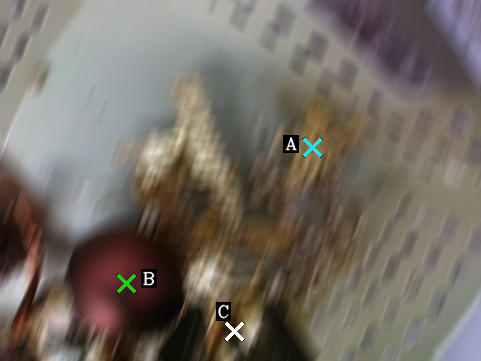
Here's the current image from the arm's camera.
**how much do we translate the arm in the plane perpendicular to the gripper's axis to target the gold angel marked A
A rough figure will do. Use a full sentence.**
For the TCP to aim directly at the gold angel marked A, the required in-plane correction is 0.04 m to the right and 0.05 m up.

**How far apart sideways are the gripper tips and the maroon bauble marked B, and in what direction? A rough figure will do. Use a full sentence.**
The left/right gap between the gripper fingers and the maroon bauble marked B measures 0.03 m to the left.

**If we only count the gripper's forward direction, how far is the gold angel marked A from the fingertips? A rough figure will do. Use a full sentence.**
Depth-wise, along the approach, the gold angel marked A lies in front of the fingers by 0.05 m.

